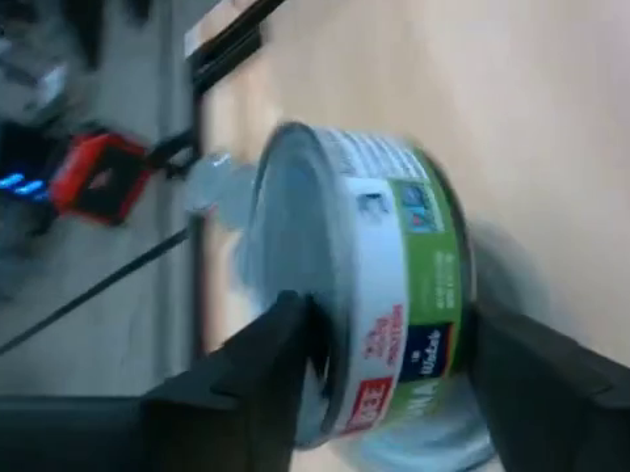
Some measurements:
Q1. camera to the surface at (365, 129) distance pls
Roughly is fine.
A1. 0.3 m

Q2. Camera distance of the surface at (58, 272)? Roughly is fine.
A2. 3.0 m

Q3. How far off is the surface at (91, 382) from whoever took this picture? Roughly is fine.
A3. 2.3 m

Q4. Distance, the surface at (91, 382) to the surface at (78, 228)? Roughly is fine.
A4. 1.1 m

